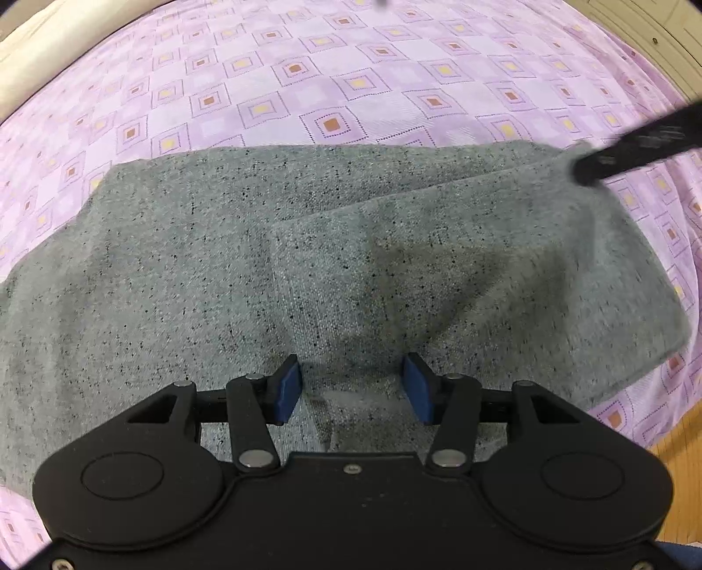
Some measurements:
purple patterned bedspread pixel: (334, 78)
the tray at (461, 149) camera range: Not in this picture.
